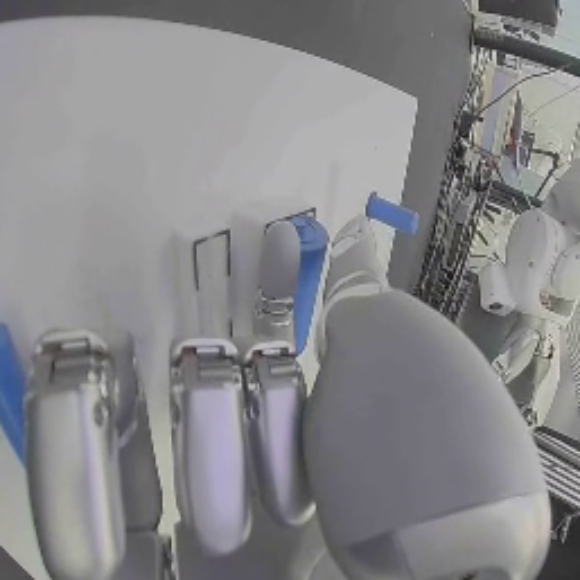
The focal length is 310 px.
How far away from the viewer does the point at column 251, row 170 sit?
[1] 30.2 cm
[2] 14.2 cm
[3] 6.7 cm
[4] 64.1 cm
[2]
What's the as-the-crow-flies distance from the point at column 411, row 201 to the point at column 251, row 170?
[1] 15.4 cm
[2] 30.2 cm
[2]
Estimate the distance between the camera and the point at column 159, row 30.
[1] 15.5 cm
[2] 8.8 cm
[2]
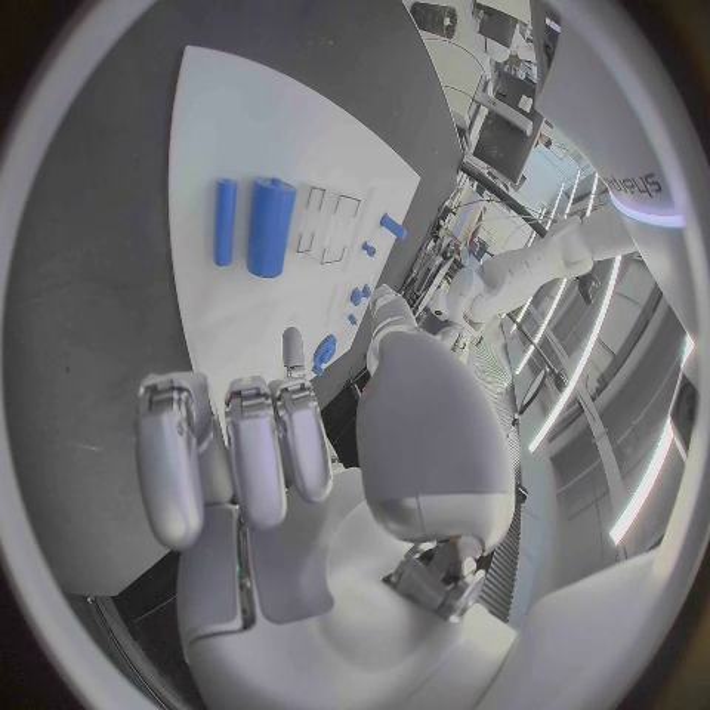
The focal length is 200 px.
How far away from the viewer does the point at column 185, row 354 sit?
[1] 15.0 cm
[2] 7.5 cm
[1]
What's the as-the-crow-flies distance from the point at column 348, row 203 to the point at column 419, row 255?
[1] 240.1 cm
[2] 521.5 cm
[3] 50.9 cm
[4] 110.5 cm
[3]
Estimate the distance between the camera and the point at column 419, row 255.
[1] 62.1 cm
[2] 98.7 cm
[1]
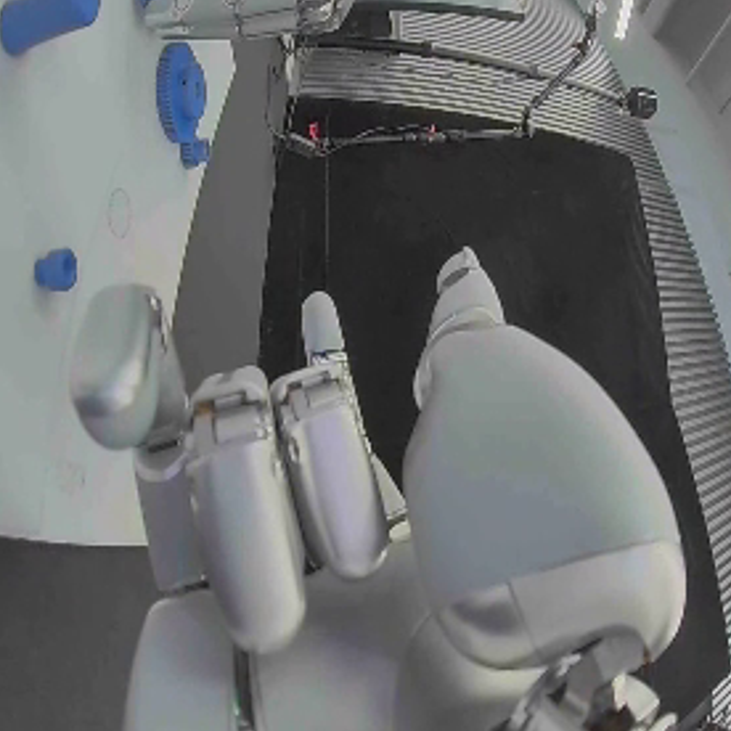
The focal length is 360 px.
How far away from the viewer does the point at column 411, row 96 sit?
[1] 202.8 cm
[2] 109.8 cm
[2]
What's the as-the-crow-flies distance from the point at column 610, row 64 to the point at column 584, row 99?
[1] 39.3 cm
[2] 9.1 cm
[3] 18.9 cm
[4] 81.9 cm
[4]
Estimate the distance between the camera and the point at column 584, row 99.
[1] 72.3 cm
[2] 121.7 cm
[2]
